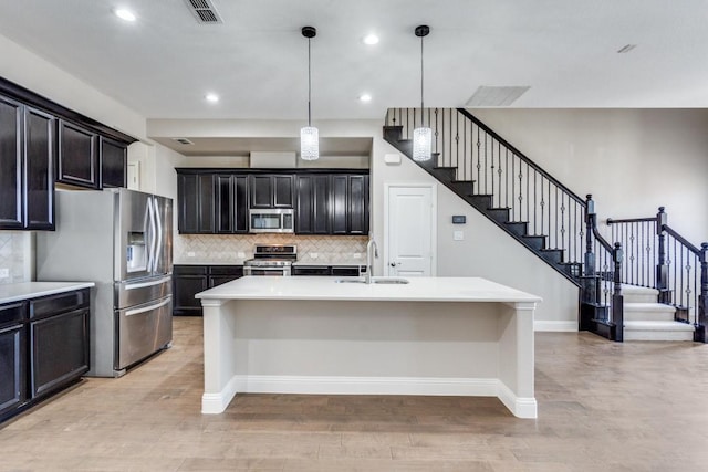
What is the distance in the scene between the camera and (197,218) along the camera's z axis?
6.16 m

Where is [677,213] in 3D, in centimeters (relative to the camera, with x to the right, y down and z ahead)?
(516, -35, 598)

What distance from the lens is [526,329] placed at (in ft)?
8.77

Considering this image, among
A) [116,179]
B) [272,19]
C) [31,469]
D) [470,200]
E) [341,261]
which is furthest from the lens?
[341,261]

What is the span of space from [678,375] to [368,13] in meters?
4.19

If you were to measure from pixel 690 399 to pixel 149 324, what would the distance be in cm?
488

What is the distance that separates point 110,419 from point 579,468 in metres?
3.03

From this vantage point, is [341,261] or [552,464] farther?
[341,261]

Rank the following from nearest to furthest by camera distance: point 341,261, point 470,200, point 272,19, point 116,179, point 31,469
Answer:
point 31,469 → point 272,19 → point 116,179 → point 470,200 → point 341,261

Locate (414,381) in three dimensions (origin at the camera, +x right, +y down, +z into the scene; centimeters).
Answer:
(49, 119, 305)

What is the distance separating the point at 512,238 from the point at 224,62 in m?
4.19

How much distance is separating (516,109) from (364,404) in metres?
5.30

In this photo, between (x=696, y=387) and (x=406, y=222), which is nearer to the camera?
(x=696, y=387)

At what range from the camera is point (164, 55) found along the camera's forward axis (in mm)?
3410

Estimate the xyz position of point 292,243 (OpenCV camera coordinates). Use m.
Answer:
(-1.05, 0.13, 6.41)

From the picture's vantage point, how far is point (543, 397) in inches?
118

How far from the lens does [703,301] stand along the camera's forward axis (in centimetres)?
455

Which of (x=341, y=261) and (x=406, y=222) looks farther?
(x=341, y=261)

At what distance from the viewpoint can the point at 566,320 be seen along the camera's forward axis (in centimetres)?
519

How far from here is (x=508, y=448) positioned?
2.29 meters

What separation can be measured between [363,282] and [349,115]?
8.95ft

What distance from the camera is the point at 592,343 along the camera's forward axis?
14.9ft

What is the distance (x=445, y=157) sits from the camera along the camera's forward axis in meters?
5.80
